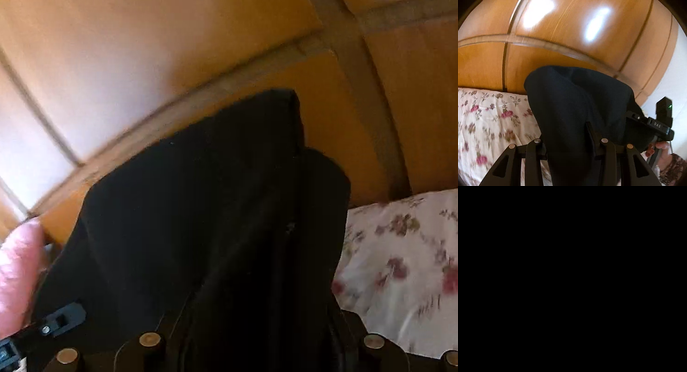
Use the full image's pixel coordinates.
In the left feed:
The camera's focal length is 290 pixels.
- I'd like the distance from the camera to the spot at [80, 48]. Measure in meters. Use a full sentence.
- The spot at [80, 48] has a depth from the camera of 0.225 meters.
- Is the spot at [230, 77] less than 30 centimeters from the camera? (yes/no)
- Yes.
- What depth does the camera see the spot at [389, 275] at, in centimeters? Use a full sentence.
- The spot at [389, 275] is at a depth of 15.7 centimeters.
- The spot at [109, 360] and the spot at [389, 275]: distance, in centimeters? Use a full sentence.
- The spot at [389, 275] lies at a distance from the spot at [109, 360] of about 16.7 centimeters.
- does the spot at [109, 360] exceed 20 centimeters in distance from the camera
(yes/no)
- No.
